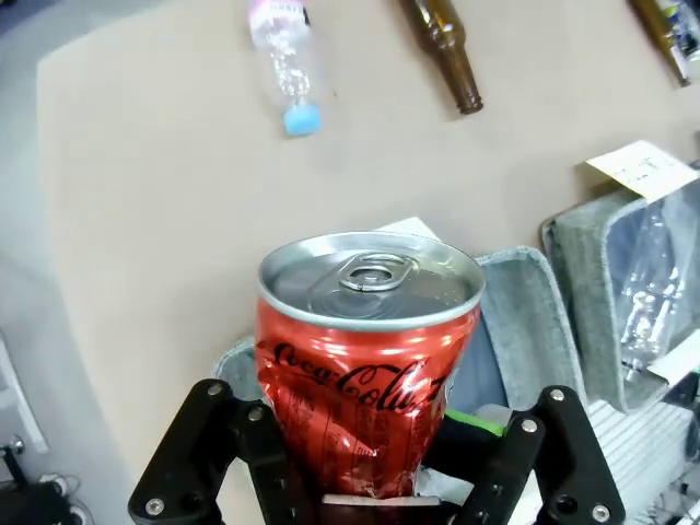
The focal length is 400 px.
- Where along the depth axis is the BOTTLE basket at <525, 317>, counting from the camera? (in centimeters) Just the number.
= 35.2
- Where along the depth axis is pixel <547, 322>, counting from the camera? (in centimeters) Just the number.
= 32.0
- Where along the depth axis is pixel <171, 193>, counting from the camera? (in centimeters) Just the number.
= 34.3
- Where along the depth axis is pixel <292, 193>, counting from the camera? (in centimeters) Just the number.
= 36.1
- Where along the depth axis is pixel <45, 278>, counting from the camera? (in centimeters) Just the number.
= 31.9
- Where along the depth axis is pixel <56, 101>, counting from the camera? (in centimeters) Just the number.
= 31.9
